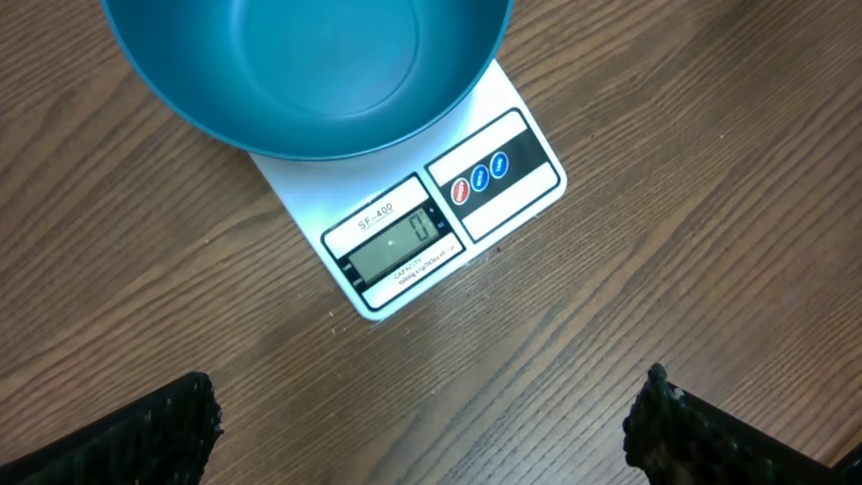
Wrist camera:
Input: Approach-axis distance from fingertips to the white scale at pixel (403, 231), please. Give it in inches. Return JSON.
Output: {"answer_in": 6.4}
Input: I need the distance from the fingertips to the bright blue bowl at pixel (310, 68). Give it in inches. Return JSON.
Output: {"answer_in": 7.9}
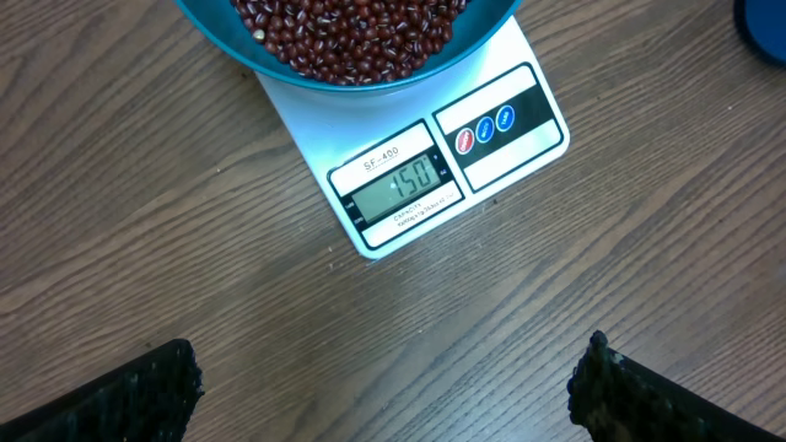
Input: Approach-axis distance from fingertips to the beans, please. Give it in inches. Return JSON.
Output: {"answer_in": 6.1}
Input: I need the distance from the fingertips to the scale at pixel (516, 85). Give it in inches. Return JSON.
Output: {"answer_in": 7.9}
